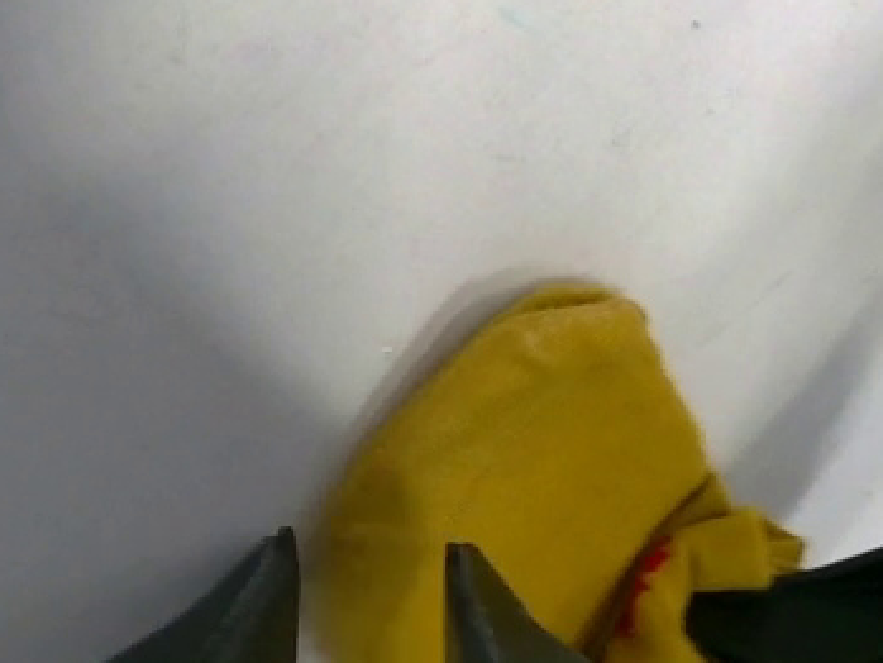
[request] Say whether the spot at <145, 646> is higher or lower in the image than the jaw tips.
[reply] lower
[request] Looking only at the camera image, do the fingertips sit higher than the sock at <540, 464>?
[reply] no
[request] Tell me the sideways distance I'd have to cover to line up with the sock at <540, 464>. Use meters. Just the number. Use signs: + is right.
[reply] +0.028
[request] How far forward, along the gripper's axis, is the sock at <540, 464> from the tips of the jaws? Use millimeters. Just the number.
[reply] 26
